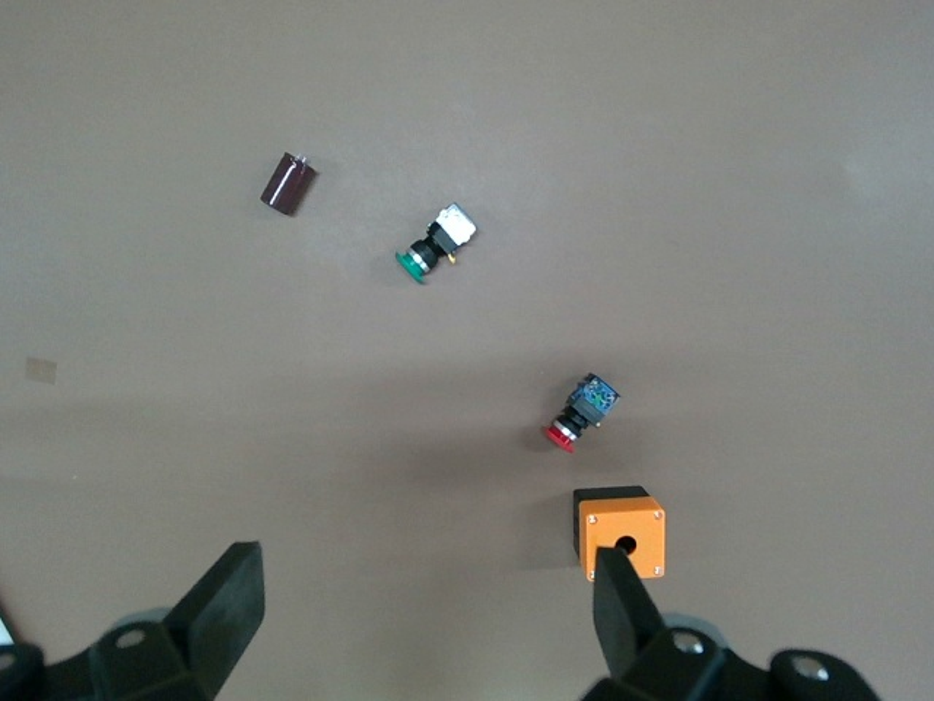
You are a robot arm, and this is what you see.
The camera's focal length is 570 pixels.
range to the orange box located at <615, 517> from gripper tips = 41.5 cm.
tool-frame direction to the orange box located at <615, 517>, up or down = Down.
